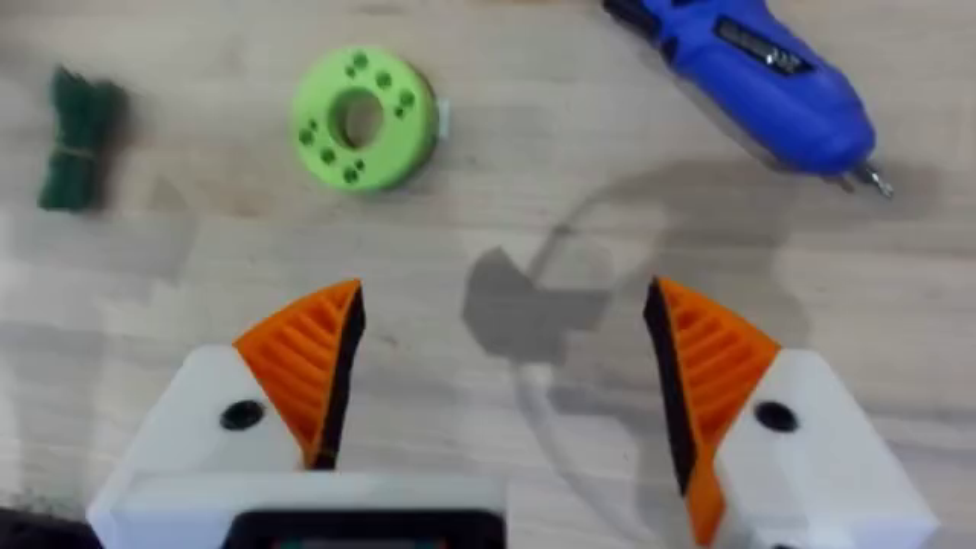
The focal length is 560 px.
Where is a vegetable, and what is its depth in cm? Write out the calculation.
Position in the image: (77, 139)
Endpoints: (74, 211), (88, 82)
Apparent span = √((88 − 74)² + (211 − 82)²) = 130 px
True span ≈ 8.9 cm
Distance = focal length × true span / apparent span = 560 × 8.9 / 130 = 38.3 cm
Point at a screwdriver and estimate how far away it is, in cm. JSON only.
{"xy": [755, 77], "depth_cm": 26.5}
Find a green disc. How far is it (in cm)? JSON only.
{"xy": [363, 119], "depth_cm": 35.3}
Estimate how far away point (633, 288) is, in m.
0.324
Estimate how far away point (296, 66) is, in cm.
36.4
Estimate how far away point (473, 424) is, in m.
0.351
